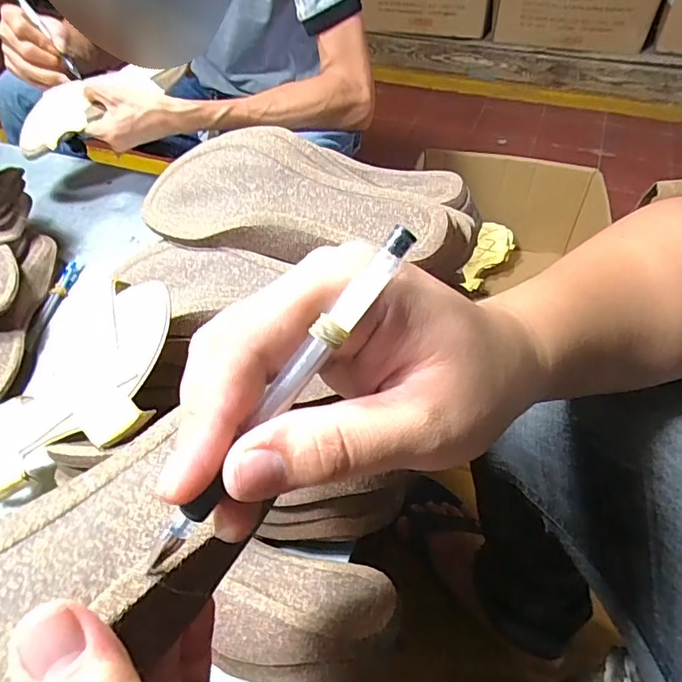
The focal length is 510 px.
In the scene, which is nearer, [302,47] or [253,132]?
[253,132]

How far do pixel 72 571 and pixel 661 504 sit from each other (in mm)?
355

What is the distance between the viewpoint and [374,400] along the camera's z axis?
0.17 m

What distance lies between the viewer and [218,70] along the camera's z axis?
33.20 inches

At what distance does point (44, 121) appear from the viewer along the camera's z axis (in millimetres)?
622

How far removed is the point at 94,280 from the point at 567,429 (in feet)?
1.52

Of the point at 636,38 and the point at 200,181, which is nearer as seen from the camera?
the point at 200,181

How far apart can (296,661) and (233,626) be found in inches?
1.57

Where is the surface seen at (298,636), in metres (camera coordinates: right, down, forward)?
(-0.022, 0.157, 0.271)

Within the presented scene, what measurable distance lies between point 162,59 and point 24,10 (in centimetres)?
24.7

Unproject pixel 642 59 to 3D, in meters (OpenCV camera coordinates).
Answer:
(1.113, -1.040, 1.882)

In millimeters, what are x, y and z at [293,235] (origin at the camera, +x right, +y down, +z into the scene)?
(-33, -73, 353)

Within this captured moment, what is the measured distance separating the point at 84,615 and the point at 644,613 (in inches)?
14.72

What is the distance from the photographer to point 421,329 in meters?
0.17

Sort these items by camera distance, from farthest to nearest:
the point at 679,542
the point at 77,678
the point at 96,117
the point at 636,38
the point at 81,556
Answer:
the point at 636,38, the point at 96,117, the point at 679,542, the point at 81,556, the point at 77,678

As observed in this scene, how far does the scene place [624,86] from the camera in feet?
6.23

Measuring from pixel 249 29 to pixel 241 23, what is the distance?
0.01 metres

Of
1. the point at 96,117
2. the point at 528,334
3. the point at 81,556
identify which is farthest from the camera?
the point at 96,117

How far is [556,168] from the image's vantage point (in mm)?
1113

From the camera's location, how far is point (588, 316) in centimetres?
25.2

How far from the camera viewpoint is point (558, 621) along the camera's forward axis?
581mm

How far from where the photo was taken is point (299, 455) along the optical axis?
0.496 feet

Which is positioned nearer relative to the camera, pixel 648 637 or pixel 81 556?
pixel 81 556
